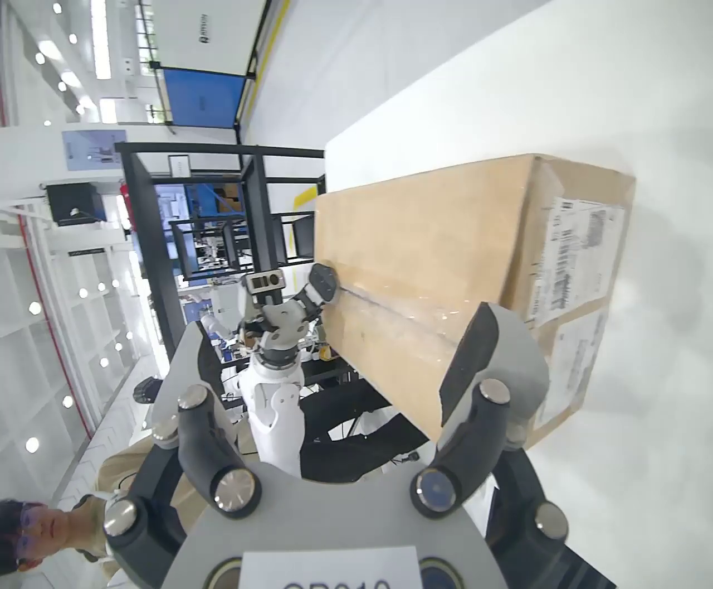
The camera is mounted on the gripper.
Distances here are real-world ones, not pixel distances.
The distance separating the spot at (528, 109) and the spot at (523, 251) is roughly 223 mm.
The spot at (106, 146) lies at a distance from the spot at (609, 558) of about 3979 mm.
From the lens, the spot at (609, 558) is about 263 mm away.
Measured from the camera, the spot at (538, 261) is 162 mm away.
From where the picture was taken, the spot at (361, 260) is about 310 mm away.
